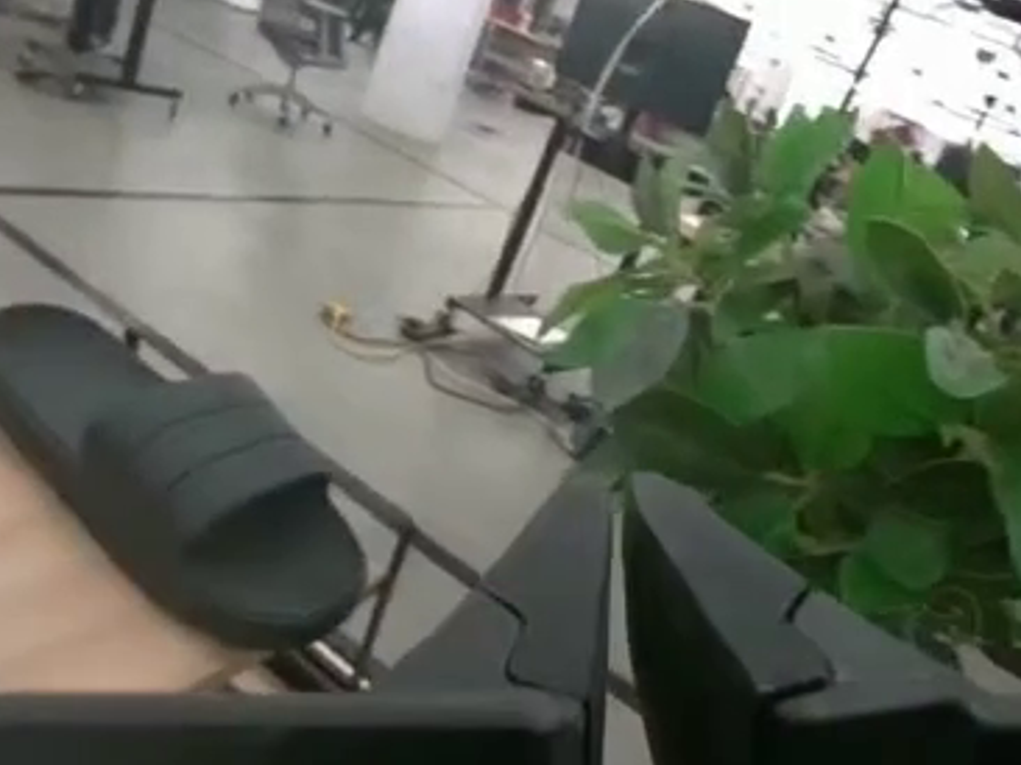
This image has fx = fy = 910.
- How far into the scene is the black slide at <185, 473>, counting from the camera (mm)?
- 356 mm
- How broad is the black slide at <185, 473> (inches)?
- 3.6 in
